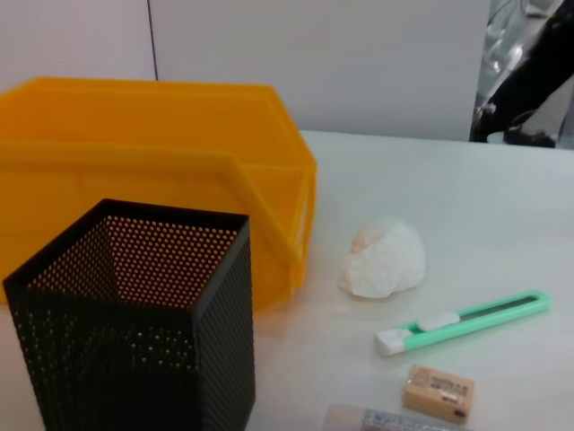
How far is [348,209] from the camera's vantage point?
1.590 feet

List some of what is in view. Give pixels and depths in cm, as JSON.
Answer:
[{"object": "pen holder", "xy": [135, 313], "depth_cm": 19.0}]

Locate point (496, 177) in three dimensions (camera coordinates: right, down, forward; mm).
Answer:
(212, -40, 543)

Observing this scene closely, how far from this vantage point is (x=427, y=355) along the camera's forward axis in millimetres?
318

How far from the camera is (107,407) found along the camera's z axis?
21.3 centimetres

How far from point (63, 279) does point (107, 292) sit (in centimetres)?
3.8

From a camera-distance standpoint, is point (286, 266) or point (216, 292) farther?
point (286, 266)

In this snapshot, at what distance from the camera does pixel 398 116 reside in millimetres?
684

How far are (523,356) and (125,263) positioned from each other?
0.228m

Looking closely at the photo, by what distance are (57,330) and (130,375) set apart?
1.22 inches

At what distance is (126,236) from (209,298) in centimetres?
8.3

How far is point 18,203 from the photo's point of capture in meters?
0.321

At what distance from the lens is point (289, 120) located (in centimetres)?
40.9

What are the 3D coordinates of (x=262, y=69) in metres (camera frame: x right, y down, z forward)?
(-0.024, -0.185, 0.685)

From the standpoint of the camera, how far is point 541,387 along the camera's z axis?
29.5 centimetres

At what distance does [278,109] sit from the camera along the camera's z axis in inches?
15.83

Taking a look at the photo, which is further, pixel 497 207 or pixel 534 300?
pixel 497 207

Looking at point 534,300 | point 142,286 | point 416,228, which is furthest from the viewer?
point 416,228
